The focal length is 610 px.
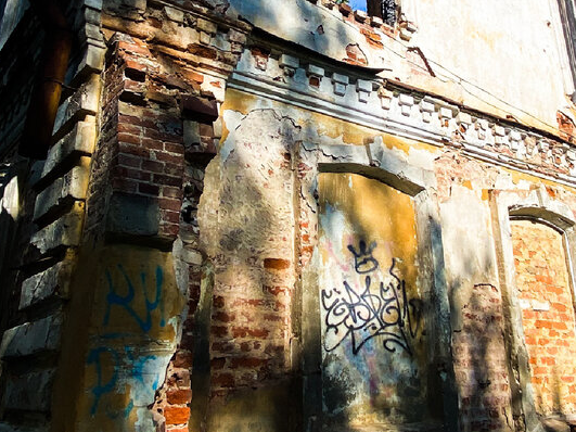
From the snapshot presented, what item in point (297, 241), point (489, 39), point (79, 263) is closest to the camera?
point (79, 263)

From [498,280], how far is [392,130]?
1.88 metres

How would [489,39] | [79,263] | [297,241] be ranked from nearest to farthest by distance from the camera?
[79,263], [297,241], [489,39]

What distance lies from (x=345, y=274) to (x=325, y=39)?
2156 millimetres

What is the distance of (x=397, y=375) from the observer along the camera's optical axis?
209 inches

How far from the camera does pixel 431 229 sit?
5.74 m

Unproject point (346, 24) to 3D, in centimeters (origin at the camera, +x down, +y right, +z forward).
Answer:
(-189, 58, 577)

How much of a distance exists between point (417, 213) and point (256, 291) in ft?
6.44

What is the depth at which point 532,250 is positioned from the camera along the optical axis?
684cm

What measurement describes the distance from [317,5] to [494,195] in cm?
277

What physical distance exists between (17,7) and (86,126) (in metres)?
4.18

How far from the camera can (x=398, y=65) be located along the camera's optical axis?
6080 mm

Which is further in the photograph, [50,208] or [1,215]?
[1,215]

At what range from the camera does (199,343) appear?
13.8 feet

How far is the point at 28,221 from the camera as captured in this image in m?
4.91

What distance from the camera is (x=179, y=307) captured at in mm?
4003

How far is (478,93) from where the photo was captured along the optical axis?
22.3 ft

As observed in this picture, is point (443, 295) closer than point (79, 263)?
No

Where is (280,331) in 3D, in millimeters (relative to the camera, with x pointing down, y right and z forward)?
(810, -43, 4606)

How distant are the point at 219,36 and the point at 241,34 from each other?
20 cm

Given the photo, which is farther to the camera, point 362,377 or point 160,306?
point 362,377

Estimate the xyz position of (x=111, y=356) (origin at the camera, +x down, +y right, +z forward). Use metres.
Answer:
(0.77, -1.00, 3.70)

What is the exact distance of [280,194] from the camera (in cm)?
485
